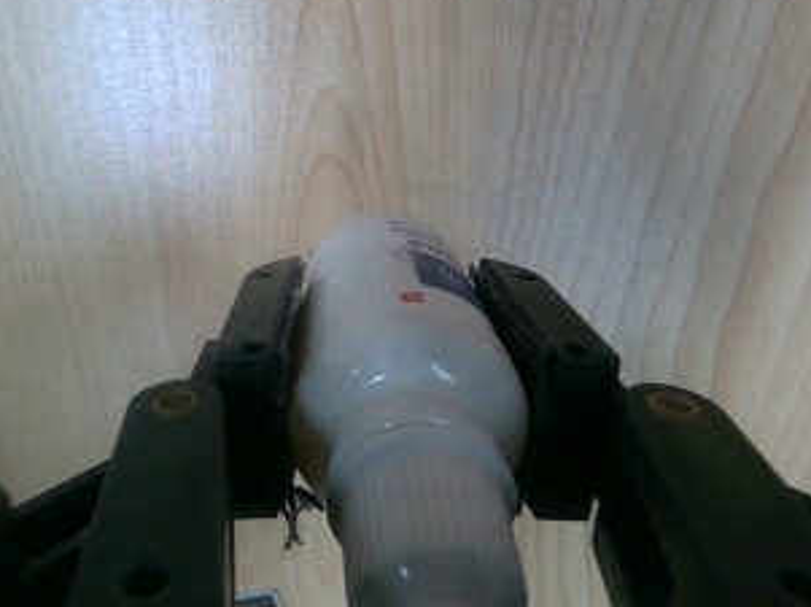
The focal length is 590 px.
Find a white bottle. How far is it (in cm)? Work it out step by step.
Position in the image: (408, 397)
Edge pixels: (289, 409), (524, 413)
Size in pixels = sqrt((524 - 289)**2 + (413 - 409)**2) = 235 px
Actual size ~ 3.0 cm
Depth = focal length * actual size / size in pixels = 590 * 3.0 / 235 = 7.5 cm
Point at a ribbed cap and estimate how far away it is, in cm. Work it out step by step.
Position in the image: (424, 497)
Edge pixels: (332, 519), (510, 519)
Size in pixels = 510 - 332 = 178 px
Actual size ~ 1.9 cm
Depth = focal length * actual size / size in pixels = 590 * 1.9 / 178 = 6.3 cm
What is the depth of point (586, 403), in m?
0.074
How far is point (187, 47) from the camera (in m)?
0.134
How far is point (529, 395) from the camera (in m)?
0.078
